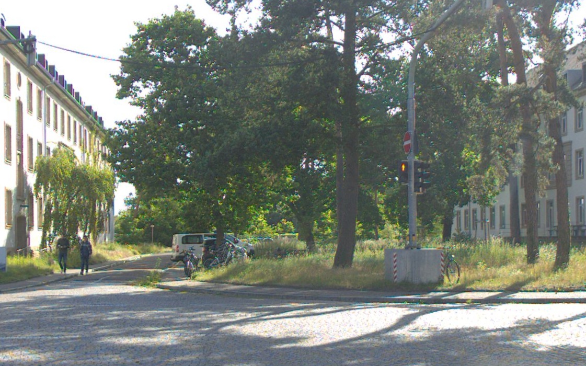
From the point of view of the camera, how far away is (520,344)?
38.4 ft

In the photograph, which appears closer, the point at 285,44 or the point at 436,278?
the point at 436,278

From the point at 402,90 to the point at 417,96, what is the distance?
3409 millimetres

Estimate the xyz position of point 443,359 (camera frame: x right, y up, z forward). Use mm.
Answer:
(1887, -2108, 10514)

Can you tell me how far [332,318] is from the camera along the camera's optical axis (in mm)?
15657

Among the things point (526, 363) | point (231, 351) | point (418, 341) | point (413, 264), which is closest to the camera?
point (526, 363)

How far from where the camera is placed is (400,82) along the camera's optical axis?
2669cm

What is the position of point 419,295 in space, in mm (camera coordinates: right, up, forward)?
(3260, -2755, 21695)

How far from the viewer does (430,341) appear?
12204 mm

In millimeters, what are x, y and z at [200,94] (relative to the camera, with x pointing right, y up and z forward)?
(-4450, 4063, 41010)

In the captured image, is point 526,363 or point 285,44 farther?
point 285,44

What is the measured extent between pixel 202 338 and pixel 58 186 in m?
41.3

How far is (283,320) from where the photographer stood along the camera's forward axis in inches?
601

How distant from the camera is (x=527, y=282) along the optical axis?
896 inches

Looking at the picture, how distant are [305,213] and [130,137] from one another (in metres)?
27.6

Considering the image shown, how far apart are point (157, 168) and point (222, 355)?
3262 cm

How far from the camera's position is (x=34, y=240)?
5415cm

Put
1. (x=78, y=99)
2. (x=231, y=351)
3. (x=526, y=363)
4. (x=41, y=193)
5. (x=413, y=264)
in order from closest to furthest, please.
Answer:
(x=526, y=363), (x=231, y=351), (x=413, y=264), (x=41, y=193), (x=78, y=99)

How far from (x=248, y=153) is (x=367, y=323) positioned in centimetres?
1278

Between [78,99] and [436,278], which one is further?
[78,99]

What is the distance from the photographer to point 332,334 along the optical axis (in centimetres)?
1321

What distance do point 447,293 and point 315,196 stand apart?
47.4 meters

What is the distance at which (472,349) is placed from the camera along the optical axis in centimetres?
1134
